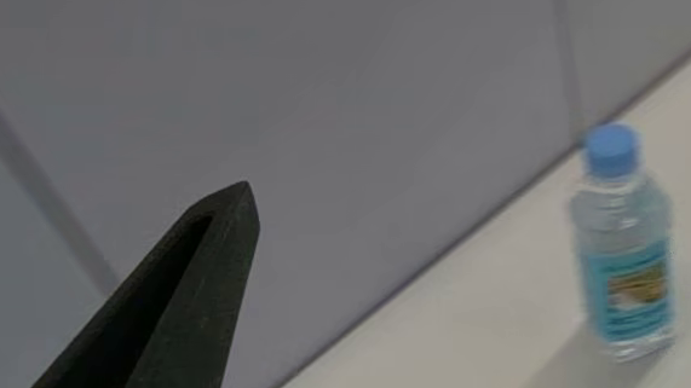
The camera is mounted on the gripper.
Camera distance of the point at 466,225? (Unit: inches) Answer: about 26.5 in
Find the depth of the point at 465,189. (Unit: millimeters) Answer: about 652 mm
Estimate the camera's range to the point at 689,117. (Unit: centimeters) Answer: about 70.2 cm
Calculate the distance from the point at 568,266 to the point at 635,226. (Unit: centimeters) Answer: about 17.2 cm
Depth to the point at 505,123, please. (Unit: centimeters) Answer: about 64.7 cm
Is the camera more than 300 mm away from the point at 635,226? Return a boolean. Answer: true
